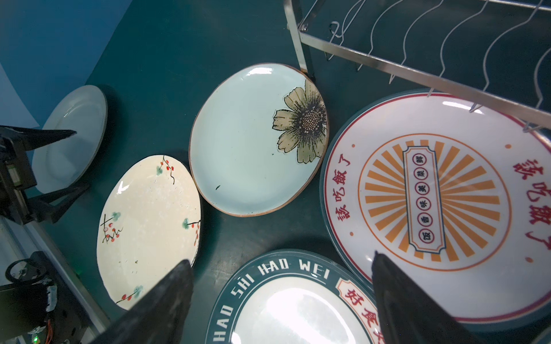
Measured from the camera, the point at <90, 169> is 388 mm away.
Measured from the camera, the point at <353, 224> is 203 mm away.
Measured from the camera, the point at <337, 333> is 186 mm away.
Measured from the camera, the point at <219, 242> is 257 mm away.
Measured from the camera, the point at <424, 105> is 205 mm away.
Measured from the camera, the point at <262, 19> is 334 mm away.
